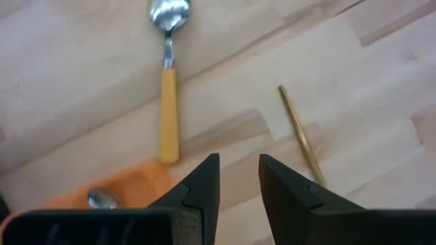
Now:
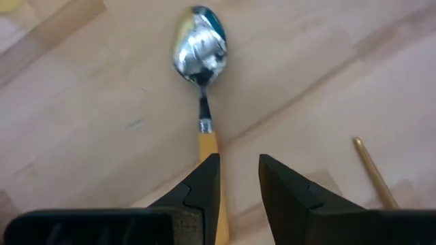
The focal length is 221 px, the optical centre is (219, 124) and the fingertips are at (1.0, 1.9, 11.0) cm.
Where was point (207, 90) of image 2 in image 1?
[172, 39]
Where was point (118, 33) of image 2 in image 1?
out of view
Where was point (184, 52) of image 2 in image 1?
[158, 10]
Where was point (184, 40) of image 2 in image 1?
[159, 3]
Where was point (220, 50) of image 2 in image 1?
[185, 12]
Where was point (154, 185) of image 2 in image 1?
[119, 112]
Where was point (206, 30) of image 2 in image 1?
out of view
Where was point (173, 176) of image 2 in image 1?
[136, 107]
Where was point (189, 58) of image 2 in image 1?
[161, 16]
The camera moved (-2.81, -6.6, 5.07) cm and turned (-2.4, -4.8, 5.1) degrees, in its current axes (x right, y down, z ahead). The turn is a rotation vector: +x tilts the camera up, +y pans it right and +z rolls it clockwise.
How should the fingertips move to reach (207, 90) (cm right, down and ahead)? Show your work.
Match in image 1: (172, 39)
Lens distortion: small
With the camera's turn undone = (172, 39) rotated by (2.4, 4.8, -5.1) degrees = (183, 33)
Shift in y = 33 − 90 = -57 px
Pixels from centre = 33 − 124 = -91 px
Depth = (focal length × move down − pixels from centre × move ahead) ÷ shift = (221 × (-6.6) − (-91) × 5.07) ÷ (-57) = (-1458.6 − (-461.37)) ÷ (-57) = -997.23 ÷ (-57) = 17.5 cm
Right of the camera = (x − centre x) × depth ÷ focal length = (207 − 219) × 17.5 ÷ 221 = -1.0 cm
Down from the camera = (y − centre y) × depth ÷ focal length = (90 − 124) × 17.5 ÷ 221 = -2.7 cm
From the fingertips = (right, down, depth) − fingertips = (-1.0, -2.7, 17.5) − (1.0, 1.9, 11.0) = (-2.0, -4.6, 6.5) cm
Between the fingers? no
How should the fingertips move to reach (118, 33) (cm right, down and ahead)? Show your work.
Match in image 1: out of view, so can't triangulate
Depth ≈ 17.4 cm
Right of the camera = (x − centre x) × depth ÷ focal length = (118 − 219) × 17.4 ÷ 221 = -8.0 cm
Down from the camera = (y − centre y) × depth ÷ focal length = (33 − 124) × 17.4 ÷ 221 = -7.2 cm
From the fingertips = (right, down, depth) − fingertips = (-8.0, -7.2, 17.4) − (1.0, 1.9, 11.0) = (-9.0, -9.1, 6.4) cm
Between the fingers? no
